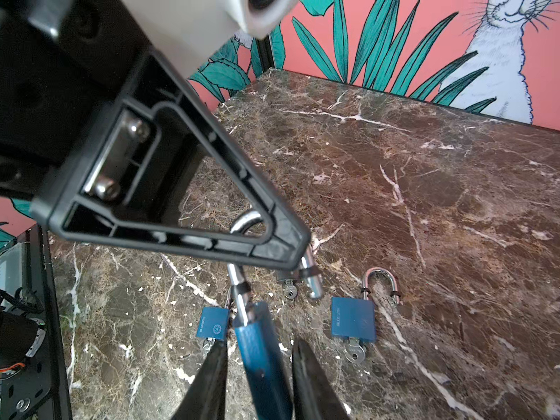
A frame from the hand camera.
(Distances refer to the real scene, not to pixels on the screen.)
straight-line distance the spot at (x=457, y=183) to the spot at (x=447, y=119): 5in
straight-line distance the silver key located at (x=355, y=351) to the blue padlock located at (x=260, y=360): 8in
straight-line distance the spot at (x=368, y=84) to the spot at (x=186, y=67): 22in
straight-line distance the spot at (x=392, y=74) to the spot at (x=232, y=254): 23in
